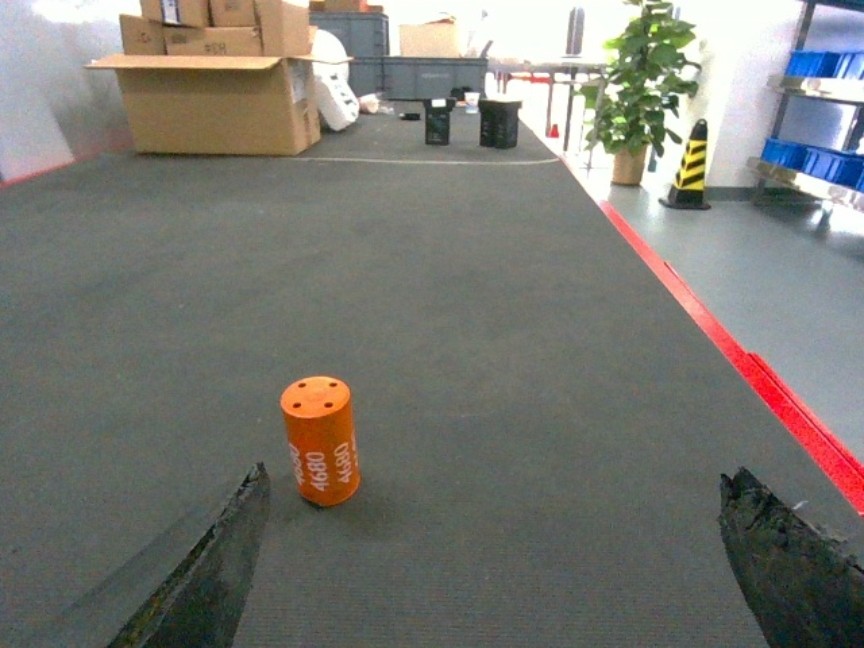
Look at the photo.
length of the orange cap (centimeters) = 9
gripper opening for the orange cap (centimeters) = 4
